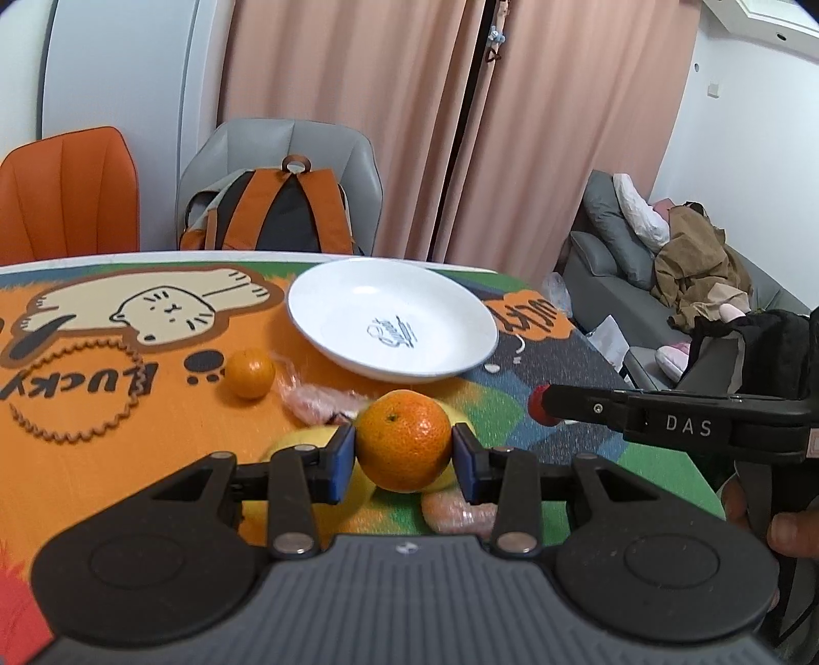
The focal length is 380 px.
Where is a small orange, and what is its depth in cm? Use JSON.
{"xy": [250, 373], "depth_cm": 27.1}
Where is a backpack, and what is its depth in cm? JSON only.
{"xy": [281, 210], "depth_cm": 70.9}
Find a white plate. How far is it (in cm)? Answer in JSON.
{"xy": [391, 320], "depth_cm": 41.1}
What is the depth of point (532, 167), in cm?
166.8
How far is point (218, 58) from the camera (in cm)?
91.8
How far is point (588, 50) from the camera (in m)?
1.315
